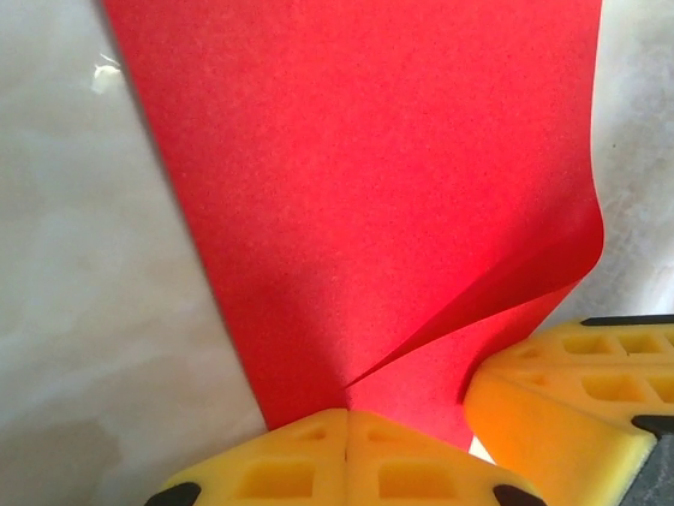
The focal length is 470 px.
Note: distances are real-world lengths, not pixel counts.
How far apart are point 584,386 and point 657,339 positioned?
2.6cm

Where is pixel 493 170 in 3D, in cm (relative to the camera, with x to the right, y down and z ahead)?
(3.2, -1.7, 9.5)

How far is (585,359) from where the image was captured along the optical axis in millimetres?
99

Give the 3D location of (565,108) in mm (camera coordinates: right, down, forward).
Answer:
(50, -32, 103)

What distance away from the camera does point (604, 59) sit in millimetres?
106

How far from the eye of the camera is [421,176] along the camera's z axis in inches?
3.29

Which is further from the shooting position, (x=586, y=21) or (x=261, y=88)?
(x=586, y=21)

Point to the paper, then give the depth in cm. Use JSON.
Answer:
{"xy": [363, 161], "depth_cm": 7.5}

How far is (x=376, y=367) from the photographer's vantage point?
0.304 ft

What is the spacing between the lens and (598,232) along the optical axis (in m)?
0.132

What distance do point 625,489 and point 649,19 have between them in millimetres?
105

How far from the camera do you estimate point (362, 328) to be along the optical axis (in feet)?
0.285

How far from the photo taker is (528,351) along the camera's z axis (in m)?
0.110

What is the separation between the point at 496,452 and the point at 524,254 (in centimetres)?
4.6

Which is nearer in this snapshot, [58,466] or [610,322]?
[58,466]

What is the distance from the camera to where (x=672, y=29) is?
120mm

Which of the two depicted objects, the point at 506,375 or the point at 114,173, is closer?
the point at 114,173
